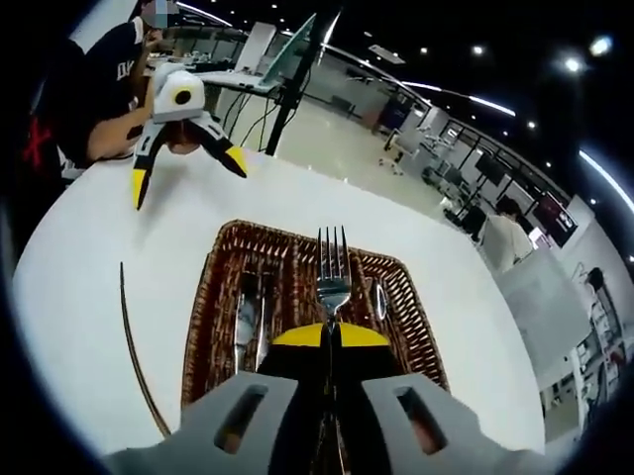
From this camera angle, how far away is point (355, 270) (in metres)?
0.26

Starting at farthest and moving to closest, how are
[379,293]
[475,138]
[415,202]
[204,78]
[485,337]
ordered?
[475,138]
[415,202]
[204,78]
[485,337]
[379,293]

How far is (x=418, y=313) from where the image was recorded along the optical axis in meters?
0.24

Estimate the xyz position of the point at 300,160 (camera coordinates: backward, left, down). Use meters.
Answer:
(-2.474, 0.337, -0.862)

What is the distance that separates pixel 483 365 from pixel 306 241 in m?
0.42

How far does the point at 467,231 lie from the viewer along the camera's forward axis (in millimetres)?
3261

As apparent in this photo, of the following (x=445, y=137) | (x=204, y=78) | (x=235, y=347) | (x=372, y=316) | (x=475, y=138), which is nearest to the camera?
(x=235, y=347)

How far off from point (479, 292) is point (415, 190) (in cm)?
362.9

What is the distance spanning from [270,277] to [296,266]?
0.163 ft

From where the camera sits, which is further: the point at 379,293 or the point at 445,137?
the point at 445,137

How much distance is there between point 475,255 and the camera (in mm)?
637

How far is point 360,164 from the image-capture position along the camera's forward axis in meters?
3.36

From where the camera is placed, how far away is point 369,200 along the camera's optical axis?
532 mm

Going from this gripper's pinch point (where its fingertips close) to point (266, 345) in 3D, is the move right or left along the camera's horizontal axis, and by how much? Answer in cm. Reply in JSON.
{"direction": "left", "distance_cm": 7.1}

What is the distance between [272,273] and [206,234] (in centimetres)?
10.6

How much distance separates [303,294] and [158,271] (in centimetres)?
17.8

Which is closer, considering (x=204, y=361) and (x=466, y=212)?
(x=204, y=361)

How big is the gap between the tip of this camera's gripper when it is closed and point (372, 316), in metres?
0.09

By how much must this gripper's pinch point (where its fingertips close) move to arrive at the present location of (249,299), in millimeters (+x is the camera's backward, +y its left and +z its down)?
(-78, 96, 19)

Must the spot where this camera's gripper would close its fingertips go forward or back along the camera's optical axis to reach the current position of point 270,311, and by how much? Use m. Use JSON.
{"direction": "forward", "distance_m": 0.081}

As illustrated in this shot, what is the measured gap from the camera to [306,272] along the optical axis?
10.54 inches

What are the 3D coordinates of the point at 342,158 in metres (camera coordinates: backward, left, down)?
(-3.173, -0.223, -1.134)

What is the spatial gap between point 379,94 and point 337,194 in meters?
5.67

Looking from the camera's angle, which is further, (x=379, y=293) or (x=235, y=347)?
(x=379, y=293)

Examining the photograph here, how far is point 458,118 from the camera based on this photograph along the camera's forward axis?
171.23 inches

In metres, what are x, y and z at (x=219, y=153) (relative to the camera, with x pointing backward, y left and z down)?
(-0.241, 0.146, -0.103)

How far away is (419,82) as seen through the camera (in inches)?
164.10
